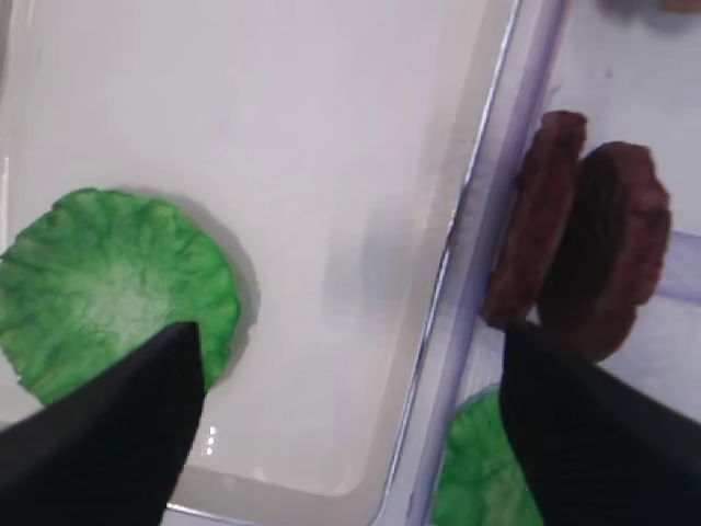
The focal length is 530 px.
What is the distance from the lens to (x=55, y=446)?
70mm

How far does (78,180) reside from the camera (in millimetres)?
281

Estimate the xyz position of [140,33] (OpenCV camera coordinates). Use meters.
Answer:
(-0.106, -0.106, 0.269)

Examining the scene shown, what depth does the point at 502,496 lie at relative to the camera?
0.264m

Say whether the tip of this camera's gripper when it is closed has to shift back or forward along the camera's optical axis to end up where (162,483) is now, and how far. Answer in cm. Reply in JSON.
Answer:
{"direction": "back", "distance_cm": 2.2}

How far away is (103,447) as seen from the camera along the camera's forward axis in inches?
3.03

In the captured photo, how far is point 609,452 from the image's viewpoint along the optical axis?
77 mm

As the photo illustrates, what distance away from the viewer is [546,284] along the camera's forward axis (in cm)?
21.6

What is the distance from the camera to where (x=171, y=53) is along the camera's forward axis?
270 millimetres

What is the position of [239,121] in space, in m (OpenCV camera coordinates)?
(-0.059, -0.064, 0.274)

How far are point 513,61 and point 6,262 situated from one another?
0.878ft

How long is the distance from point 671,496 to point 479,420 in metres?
0.227

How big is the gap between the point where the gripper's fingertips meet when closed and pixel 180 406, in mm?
38

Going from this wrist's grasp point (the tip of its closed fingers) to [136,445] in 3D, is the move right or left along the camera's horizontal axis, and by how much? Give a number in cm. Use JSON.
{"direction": "left", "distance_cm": 3.5}

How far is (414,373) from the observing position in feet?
0.956

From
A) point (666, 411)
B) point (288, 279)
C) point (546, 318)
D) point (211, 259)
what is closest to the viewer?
point (666, 411)

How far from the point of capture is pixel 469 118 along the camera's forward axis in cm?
27.2

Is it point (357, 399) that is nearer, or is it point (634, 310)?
point (634, 310)

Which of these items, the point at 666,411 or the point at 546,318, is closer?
the point at 666,411

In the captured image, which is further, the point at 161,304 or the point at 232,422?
the point at 232,422

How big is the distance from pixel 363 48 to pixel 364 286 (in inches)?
4.77

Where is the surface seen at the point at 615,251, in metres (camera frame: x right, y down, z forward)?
(0.090, 0.002, 0.186)

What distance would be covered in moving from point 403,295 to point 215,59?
15.4cm

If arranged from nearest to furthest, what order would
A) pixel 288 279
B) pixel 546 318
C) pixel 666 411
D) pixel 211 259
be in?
pixel 666 411
pixel 546 318
pixel 211 259
pixel 288 279

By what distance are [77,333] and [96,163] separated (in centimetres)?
8.7

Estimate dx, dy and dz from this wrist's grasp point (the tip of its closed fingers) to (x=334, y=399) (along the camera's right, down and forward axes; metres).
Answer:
(-0.010, 0.059, 0.172)

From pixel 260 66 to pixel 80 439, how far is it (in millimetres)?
229
